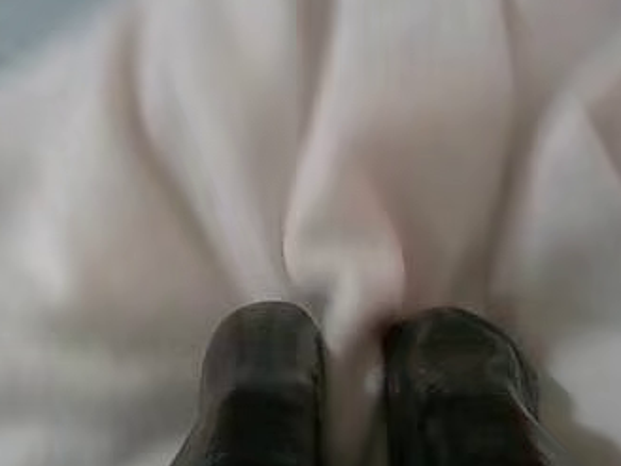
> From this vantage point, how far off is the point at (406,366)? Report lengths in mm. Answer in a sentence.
The range from the camera to the point at (406,366) is 81 millimetres.
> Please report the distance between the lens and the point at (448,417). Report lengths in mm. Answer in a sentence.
The camera sees the point at (448,417) at a depth of 70 millimetres.
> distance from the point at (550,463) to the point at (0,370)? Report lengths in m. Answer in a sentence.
A straight line from the point at (550,463) to the point at (0,370) would be 0.067 metres long.
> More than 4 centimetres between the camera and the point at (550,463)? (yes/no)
Yes.
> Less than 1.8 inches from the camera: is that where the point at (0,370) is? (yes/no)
No.
